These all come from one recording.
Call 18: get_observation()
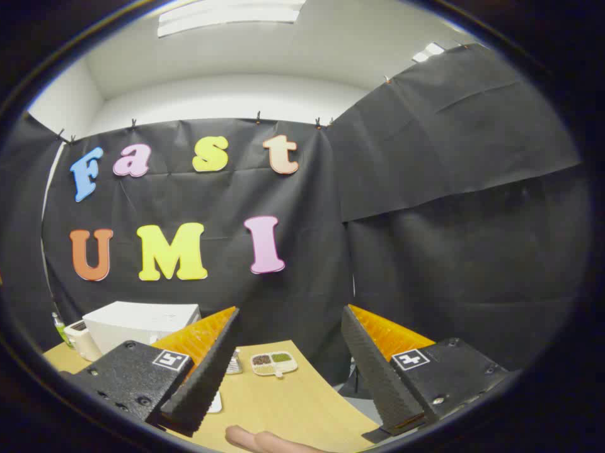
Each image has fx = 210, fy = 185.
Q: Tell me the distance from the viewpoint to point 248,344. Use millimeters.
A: 799 millimeters
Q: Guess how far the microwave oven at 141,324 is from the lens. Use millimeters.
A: 399 millimeters
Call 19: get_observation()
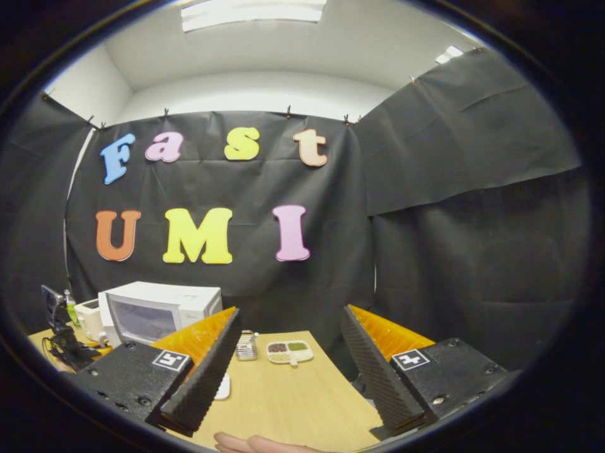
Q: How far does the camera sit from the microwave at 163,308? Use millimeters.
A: 452 millimeters
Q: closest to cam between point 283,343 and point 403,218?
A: Point 283,343
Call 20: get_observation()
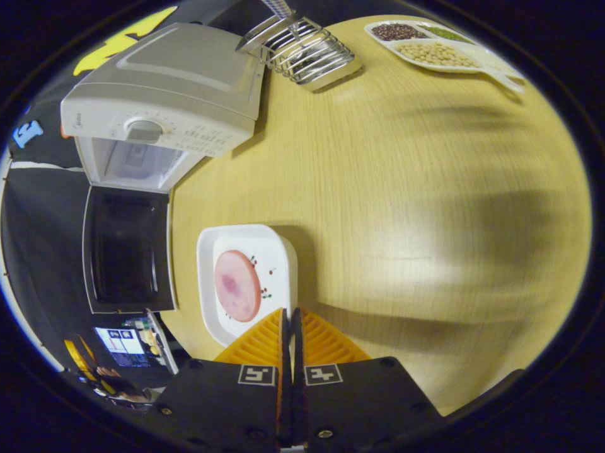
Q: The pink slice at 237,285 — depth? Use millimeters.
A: 193 millimeters
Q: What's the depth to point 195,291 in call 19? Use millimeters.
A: 639 millimeters
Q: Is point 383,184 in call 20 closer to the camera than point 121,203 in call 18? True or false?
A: True
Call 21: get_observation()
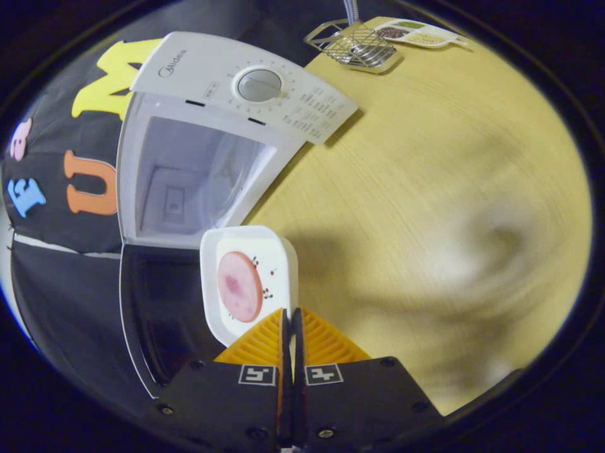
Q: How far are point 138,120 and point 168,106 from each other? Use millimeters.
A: 43 millimeters
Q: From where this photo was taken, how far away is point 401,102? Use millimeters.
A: 148 millimeters
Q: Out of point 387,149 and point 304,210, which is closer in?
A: Point 387,149
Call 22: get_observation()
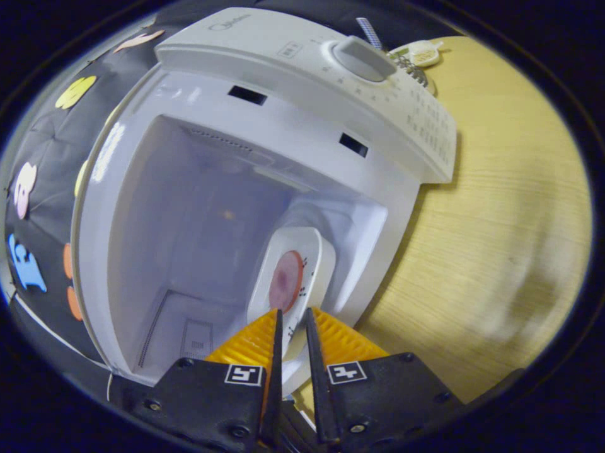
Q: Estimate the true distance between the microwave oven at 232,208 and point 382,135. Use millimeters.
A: 311 millimeters
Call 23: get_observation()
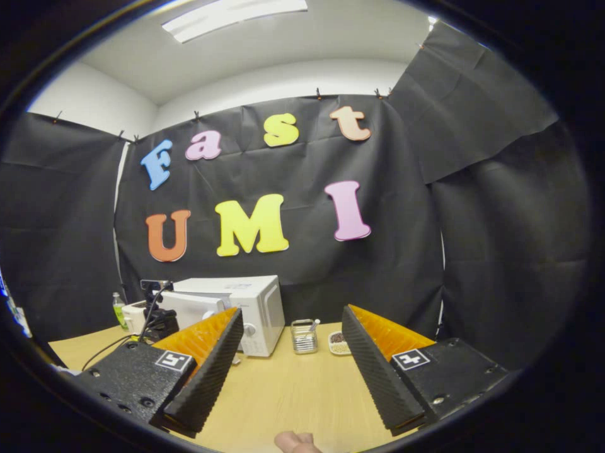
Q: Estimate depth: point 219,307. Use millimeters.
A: 475 millimeters
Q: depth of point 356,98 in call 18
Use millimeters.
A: 1713 millimeters
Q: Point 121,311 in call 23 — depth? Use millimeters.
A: 488 millimeters
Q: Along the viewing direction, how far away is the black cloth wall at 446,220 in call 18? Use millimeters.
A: 548 millimeters
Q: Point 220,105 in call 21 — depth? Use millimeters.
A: 145 millimeters
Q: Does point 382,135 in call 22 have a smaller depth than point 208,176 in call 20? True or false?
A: True
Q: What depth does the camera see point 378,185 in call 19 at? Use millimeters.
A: 973 millimeters
